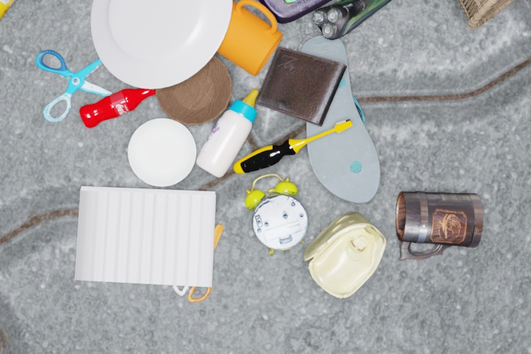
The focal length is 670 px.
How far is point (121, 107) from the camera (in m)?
1.009
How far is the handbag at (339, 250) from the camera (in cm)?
96.2
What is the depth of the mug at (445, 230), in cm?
98.7
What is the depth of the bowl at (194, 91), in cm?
102.7
